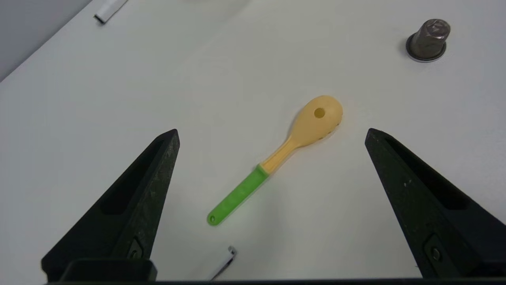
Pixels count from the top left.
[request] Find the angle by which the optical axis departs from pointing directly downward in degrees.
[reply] 22 degrees
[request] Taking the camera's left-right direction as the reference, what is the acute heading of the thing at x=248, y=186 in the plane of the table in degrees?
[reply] 41 degrees
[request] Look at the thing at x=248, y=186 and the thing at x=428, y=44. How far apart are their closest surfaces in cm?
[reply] 18.5 cm
